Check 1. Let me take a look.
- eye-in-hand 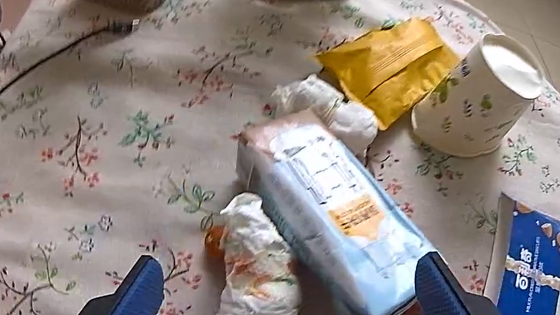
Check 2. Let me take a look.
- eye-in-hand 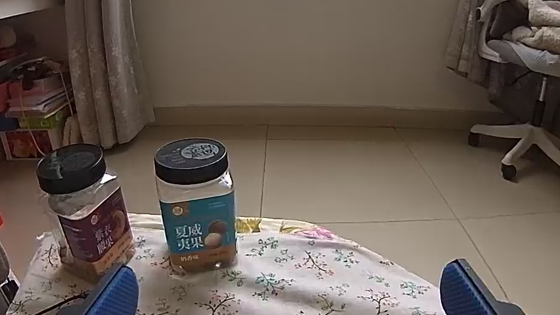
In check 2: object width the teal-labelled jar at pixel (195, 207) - 9 cm
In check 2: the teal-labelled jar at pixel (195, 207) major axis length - 17 cm
